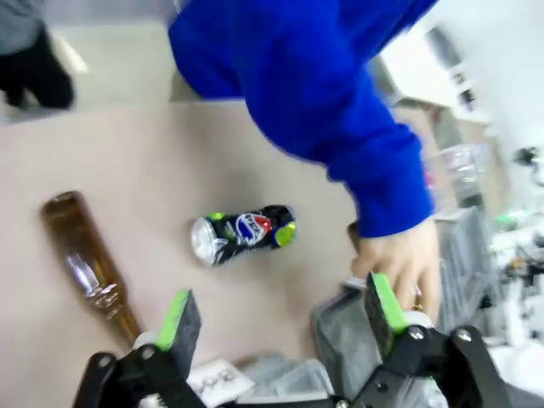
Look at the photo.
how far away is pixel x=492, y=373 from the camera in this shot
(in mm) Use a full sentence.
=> The camera depth at pixel x=492, y=373 is 64 mm.
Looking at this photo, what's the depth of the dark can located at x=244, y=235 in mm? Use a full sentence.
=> The camera sees the dark can located at x=244, y=235 at a depth of 355 mm.
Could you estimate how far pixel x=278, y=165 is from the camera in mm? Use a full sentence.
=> In this image, the depth of pixel x=278, y=165 is roughly 476 mm.
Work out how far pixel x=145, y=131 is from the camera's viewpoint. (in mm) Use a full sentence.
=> Looking through the camera, pixel x=145, y=131 is about 364 mm away.
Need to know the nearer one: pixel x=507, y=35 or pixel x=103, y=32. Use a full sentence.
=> Looking at pixel x=507, y=35 and pixel x=103, y=32, the camera sits closer to pixel x=103, y=32.
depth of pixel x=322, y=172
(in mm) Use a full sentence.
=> Looking through the camera, pixel x=322, y=172 is about 531 mm away.
